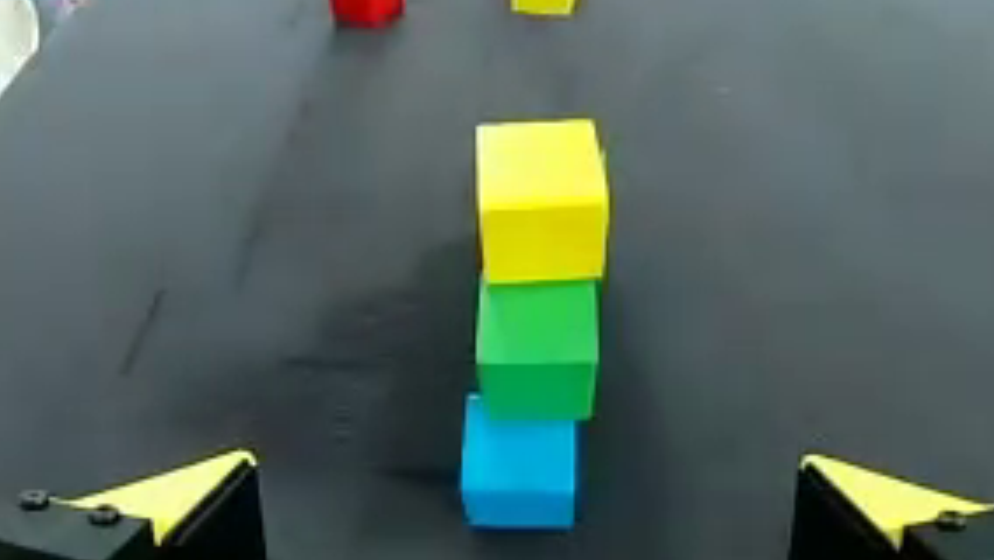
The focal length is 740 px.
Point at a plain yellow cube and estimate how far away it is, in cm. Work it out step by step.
Pixel: (540, 173)
Edge pixels: (542, 124), (542, 281)
Span in pixels = 281 - 124 = 157 px
Real span ≈ 4.1 cm
Depth = focal length * real span / span in pixels = 740 * 4.1 / 157 = 19.3 cm
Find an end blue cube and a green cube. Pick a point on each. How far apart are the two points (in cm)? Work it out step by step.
End blue cube: pixel (516, 463), depth ≈ 18.8 cm
Green cube: pixel (533, 330), depth ≈ 18.6 cm
Difference across the image ≈ 3.7 cm
Depth difference = 18.8 - 18.6 = 0.2 cm
Straight-line distance = sqrt(difference across the image^2 + depth difference^2) = sqrt(3.7^2 + 0.2^2) = 3.7 cm
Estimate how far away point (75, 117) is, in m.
0.349
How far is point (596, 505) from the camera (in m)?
0.209
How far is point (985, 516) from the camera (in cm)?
7.2
